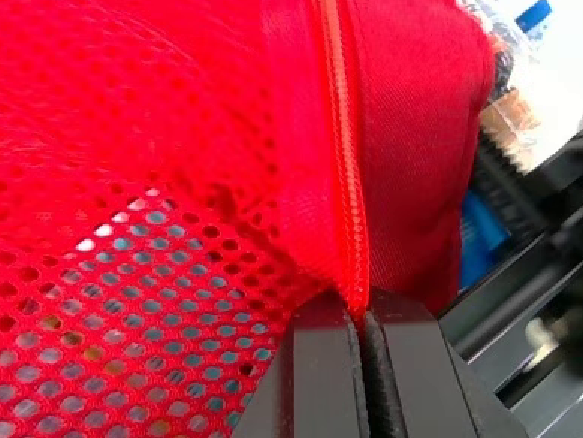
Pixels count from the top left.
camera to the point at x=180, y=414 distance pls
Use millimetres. It's about 101 mm away.
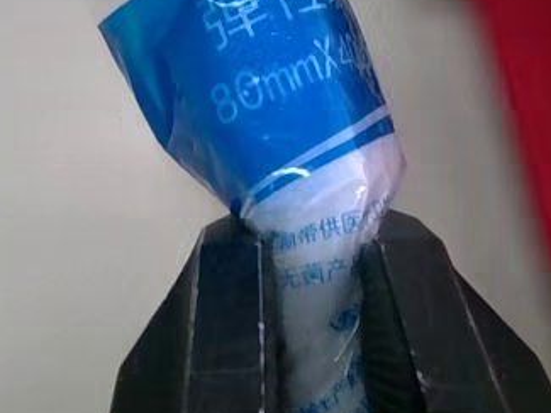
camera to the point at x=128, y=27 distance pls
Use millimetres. It's about 82 mm away.
